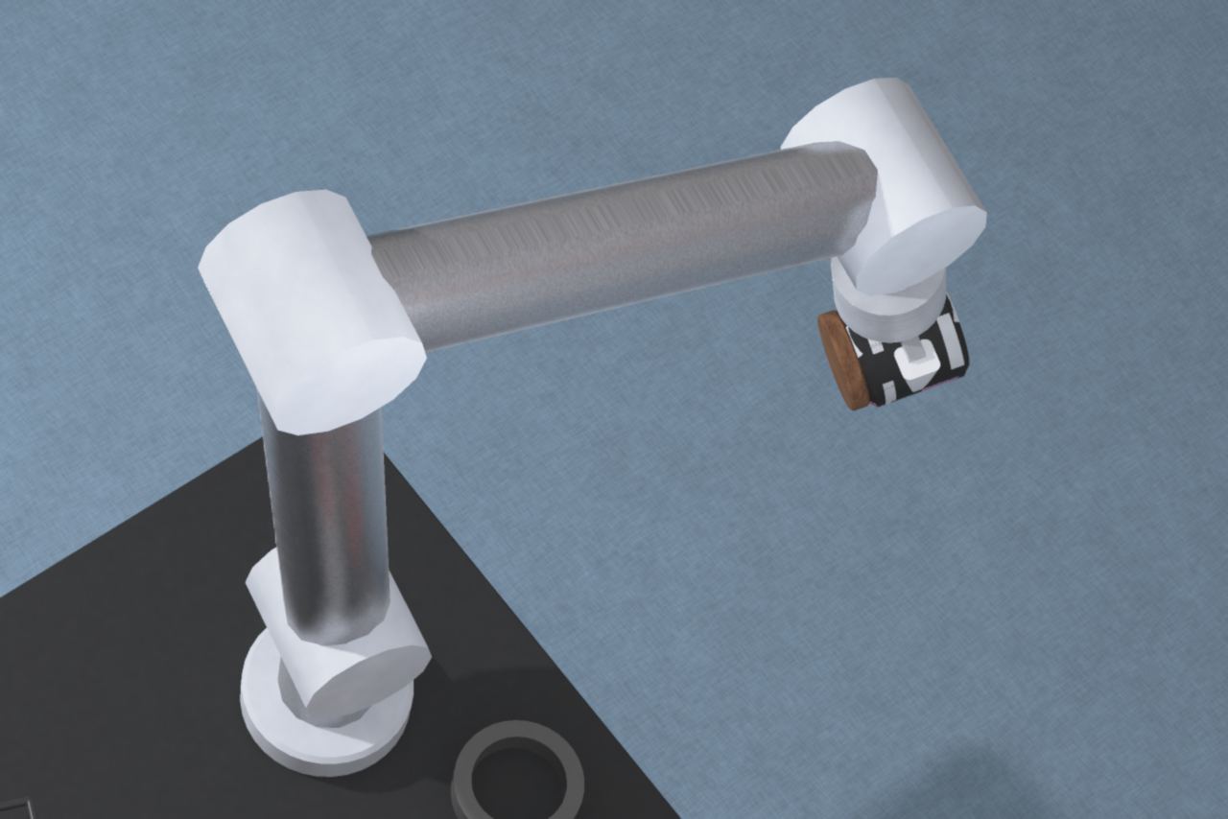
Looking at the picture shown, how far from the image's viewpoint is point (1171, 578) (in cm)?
350.5

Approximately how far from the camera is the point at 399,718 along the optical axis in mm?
2588

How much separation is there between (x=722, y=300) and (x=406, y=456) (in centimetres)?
40.3

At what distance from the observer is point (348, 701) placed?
8.153 ft

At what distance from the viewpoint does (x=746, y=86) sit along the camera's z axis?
3726 millimetres

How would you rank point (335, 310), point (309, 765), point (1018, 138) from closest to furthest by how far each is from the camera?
1. point (335, 310)
2. point (309, 765)
3. point (1018, 138)

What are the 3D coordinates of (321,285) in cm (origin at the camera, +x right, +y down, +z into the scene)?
(-17.6, -7.5, 198.0)

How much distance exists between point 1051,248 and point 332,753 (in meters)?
1.40

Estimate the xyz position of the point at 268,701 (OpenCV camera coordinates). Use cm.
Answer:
(-27.1, 22.9, 258.0)

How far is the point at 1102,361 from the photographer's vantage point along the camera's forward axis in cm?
362.1

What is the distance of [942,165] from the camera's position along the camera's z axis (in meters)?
2.25

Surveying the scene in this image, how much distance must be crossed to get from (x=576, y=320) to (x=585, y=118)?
26.1 centimetres

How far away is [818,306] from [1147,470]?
39.9 cm

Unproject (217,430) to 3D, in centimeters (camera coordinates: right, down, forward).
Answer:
(-41.4, 2.2, 342.9)

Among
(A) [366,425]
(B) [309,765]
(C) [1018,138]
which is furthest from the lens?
(C) [1018,138]

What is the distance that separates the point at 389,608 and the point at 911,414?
3.979ft

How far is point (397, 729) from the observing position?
2.59 meters

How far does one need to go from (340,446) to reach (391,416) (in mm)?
1346

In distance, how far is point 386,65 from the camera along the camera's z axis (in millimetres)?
3671

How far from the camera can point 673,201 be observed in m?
2.15

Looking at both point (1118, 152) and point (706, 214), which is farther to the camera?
point (1118, 152)

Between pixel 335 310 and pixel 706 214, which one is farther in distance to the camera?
pixel 706 214

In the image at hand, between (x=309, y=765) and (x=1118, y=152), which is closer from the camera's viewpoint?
(x=309, y=765)
